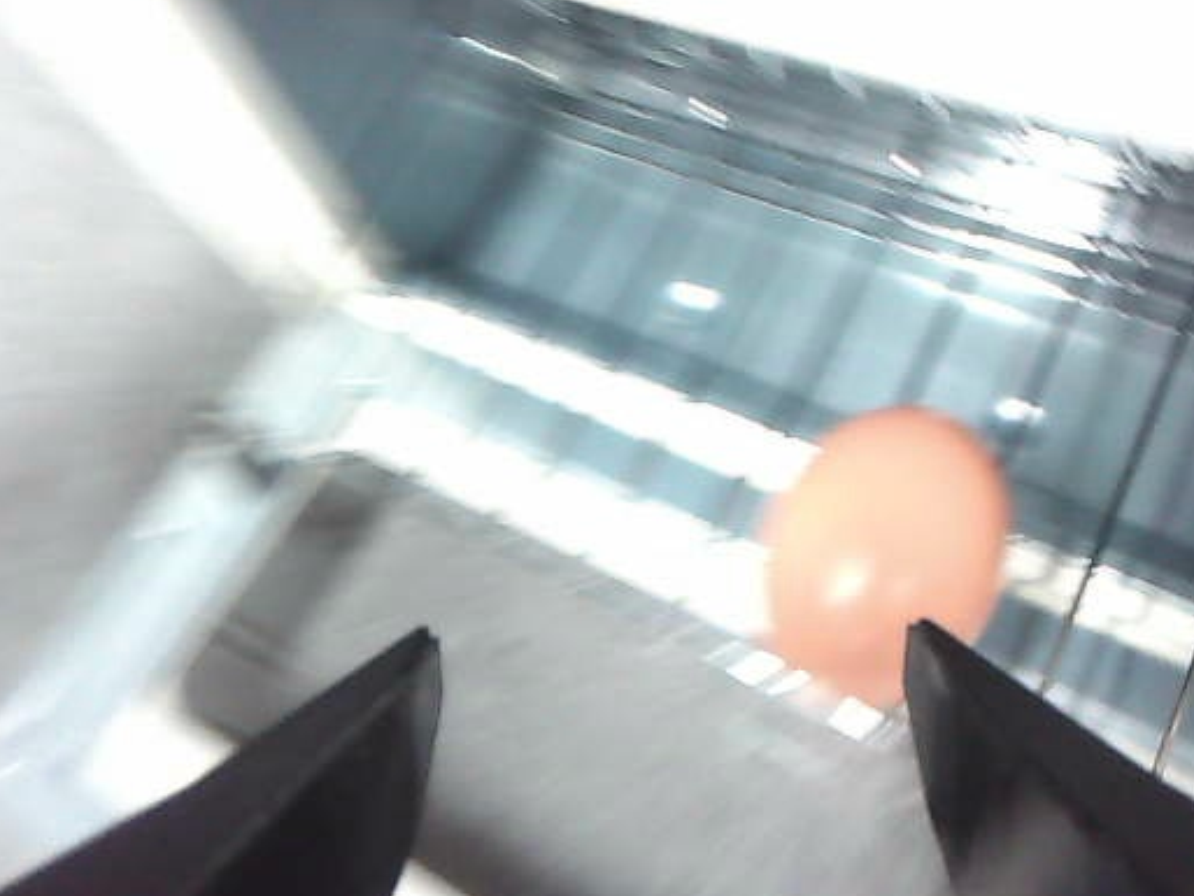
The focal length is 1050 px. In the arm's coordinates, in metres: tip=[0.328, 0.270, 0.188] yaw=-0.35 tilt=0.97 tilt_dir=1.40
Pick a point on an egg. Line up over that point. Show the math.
Egg: pixel (885, 550)
Going straight down, the gripper lands at: (830, 886)
Error right in the picture ~ 0.023 m
Error up in the picture ~ 0.044 m
Picture right, in the arm's axes = (cos(yaw), sin(yaw)) = (cos(-0.35), sin(-0.35)) = (0.939, -0.343)
Picture up, in the arm's axes = (-sin(yaw), cos(yaw)) = (0.343, 0.939)
Move = error right * picture right + error up * picture up = 0.023 * (0.939, -0.343) + 0.044 * (0.343, 0.939) = (0.037, 0.033) m
Target = tip + move = (0.328, 0.270) + (0.037, 0.033) = (0.365, 0.303) m
Distance to move = sqrt(0.037**2 + 0.033**2) = 0.050 m
Lined up before moving (within 0.02 m)? 0.050 >= 0.02, so no
